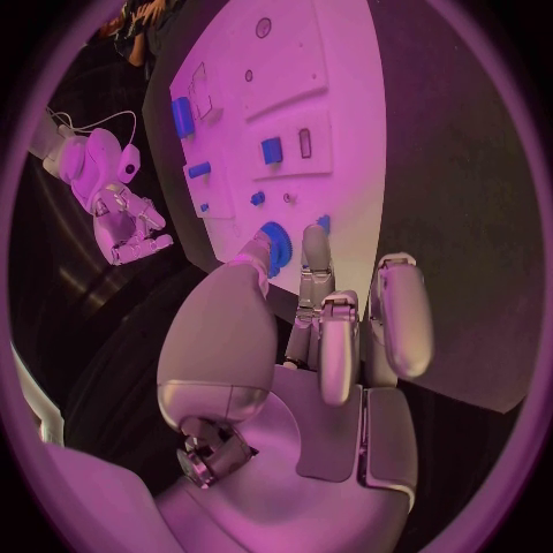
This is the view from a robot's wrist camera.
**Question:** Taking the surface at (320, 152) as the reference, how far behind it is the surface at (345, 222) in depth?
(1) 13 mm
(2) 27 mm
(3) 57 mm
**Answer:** (2)

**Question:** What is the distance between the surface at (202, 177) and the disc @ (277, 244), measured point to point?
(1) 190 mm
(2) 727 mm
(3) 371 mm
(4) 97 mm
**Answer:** (1)

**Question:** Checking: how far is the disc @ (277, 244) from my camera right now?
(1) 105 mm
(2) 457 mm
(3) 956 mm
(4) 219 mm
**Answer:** (4)

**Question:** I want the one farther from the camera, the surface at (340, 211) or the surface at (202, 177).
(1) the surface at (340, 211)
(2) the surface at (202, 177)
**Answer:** (2)

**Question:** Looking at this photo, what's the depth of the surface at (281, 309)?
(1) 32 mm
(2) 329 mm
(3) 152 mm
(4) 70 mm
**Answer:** (2)

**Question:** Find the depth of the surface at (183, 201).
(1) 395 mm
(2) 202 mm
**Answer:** (1)

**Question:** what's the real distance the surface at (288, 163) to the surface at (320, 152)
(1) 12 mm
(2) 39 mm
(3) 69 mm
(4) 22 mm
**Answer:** (2)

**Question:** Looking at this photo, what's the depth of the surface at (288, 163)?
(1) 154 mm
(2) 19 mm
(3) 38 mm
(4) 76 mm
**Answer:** (1)

